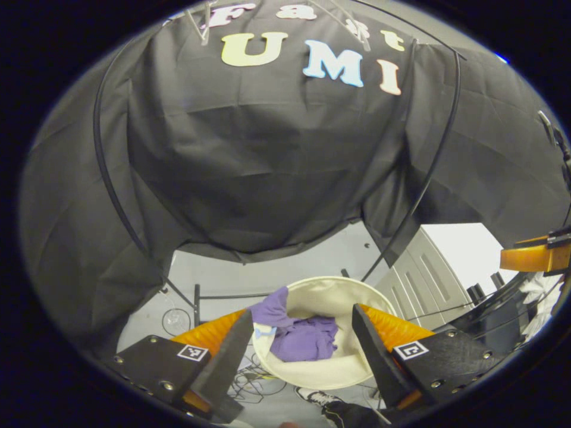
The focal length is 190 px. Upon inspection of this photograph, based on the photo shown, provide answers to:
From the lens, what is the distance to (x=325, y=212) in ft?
3.456

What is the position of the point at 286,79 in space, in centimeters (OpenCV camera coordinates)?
(-0.7, -62.9, 59.8)

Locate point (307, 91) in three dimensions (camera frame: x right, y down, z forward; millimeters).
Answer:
(83, -577, 626)

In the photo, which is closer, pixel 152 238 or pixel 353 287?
pixel 353 287

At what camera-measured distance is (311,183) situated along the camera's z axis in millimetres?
896

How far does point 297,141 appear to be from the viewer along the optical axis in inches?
29.38

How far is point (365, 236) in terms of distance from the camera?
53.50 inches

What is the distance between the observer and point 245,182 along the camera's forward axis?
84.9cm

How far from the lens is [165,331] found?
0.612m

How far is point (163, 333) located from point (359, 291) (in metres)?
0.929

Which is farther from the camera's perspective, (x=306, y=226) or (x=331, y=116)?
(x=306, y=226)

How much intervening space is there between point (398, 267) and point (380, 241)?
60.0cm

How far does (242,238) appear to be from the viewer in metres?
1.088

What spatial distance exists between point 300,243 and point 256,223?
342 millimetres

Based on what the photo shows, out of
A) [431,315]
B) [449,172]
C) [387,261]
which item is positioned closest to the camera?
[431,315]

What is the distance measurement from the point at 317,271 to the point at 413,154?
0.965 m

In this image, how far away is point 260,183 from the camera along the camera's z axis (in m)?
0.859

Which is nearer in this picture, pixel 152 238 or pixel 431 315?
pixel 431 315

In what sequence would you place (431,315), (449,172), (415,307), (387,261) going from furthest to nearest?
(387,261) → (449,172) → (415,307) → (431,315)

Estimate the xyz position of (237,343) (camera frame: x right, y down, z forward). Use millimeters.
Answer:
(-34, 99, 97)

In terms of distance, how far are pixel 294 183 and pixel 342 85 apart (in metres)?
0.576

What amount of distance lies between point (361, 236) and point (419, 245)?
2.513ft

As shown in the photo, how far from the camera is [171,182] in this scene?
0.795 metres
